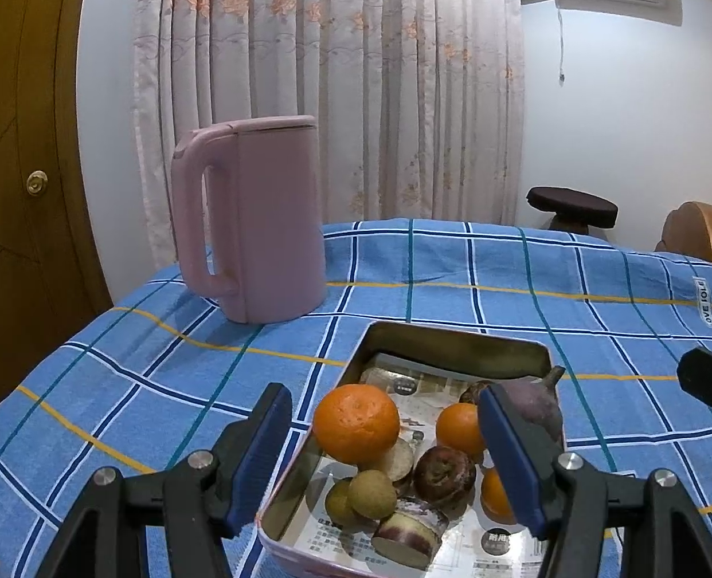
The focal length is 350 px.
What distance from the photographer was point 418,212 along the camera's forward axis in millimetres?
1496

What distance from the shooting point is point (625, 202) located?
6.386 ft

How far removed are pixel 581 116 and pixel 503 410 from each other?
8.965 feet

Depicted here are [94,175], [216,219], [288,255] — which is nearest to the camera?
[216,219]

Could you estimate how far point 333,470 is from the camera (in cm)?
20.7

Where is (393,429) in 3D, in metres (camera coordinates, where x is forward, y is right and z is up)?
(0.175, 0.019, -0.074)

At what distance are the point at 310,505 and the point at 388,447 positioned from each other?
0.07 m

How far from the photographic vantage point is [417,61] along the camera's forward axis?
4.175 ft

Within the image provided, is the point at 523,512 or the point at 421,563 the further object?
the point at 421,563

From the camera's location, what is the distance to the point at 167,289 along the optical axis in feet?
1.29

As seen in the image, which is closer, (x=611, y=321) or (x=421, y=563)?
(x=421, y=563)

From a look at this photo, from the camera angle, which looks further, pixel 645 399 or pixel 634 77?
pixel 634 77

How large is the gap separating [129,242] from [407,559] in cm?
97.3

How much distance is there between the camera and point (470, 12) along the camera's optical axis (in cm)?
142.3

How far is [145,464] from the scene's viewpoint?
196mm

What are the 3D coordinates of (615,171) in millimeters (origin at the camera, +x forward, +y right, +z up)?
(1919, 1842, 869)

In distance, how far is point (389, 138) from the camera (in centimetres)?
136.8

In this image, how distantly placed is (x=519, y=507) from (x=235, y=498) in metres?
0.07

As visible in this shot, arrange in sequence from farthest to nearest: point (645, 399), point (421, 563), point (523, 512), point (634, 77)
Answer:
point (634, 77), point (645, 399), point (421, 563), point (523, 512)

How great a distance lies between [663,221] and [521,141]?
123.4cm

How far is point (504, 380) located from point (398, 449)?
0.435 feet

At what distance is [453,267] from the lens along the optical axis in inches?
17.33

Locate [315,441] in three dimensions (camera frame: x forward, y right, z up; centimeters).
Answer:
(19.2, -2.5, -8.9)
